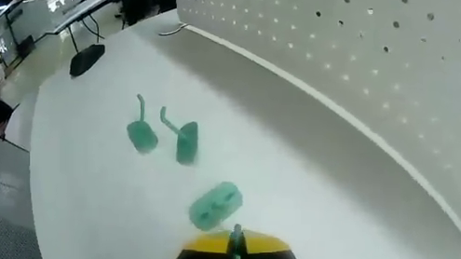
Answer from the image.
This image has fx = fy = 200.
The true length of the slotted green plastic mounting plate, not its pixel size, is 4.8 centimetres.
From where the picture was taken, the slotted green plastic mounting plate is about 15.1 centimetres away.
